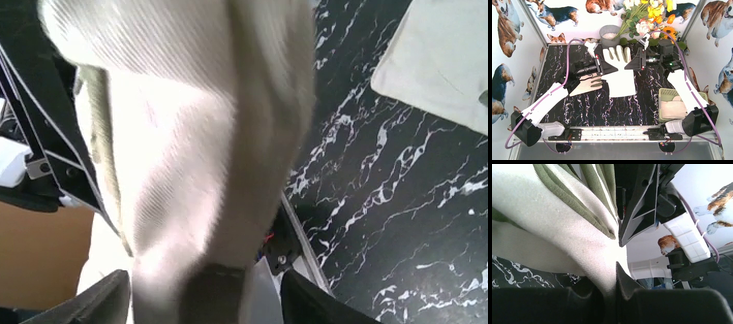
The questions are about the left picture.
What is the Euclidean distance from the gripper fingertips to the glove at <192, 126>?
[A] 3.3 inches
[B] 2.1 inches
A
